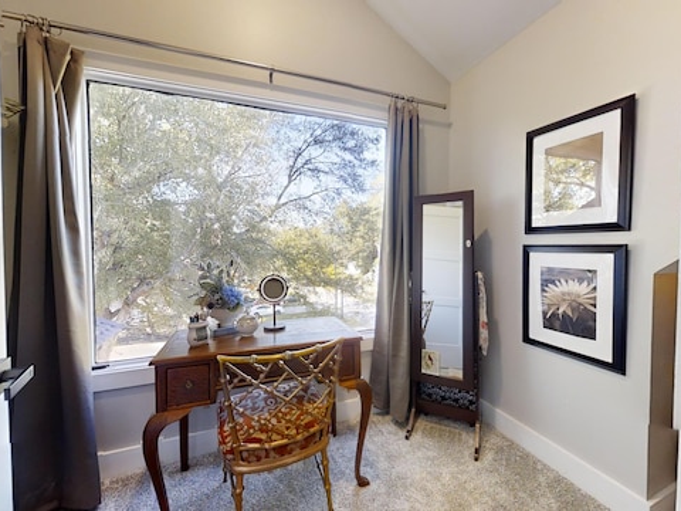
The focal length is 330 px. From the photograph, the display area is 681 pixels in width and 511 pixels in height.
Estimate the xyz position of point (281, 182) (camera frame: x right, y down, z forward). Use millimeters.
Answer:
(-392, -492, 2234)

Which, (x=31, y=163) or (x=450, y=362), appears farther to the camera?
(x=450, y=362)

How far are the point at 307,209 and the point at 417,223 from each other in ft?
2.52

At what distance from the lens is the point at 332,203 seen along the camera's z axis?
239cm

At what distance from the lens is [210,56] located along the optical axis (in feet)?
6.17

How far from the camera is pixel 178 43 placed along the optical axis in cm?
185

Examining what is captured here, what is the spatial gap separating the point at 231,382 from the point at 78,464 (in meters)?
0.88

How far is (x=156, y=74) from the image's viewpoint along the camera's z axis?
181cm

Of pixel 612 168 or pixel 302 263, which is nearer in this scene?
pixel 612 168

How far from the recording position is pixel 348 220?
244 centimetres

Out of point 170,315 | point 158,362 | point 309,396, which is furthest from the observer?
point 170,315

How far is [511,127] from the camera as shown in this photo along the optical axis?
6.66ft

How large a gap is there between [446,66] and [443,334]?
75.5 inches

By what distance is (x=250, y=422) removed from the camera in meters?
1.48

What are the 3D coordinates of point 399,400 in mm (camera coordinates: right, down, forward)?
(401, 981, 2231)

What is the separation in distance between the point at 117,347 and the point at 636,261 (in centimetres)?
269

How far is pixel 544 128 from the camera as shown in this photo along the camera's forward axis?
182cm

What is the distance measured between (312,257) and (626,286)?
1.73 meters

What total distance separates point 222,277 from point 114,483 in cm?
119

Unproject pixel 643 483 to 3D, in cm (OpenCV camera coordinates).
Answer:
(133, 99, 143)

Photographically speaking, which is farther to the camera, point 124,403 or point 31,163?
point 124,403

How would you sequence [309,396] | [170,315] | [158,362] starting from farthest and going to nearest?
[170,315] > [309,396] > [158,362]

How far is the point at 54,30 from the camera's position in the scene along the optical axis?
1646 mm
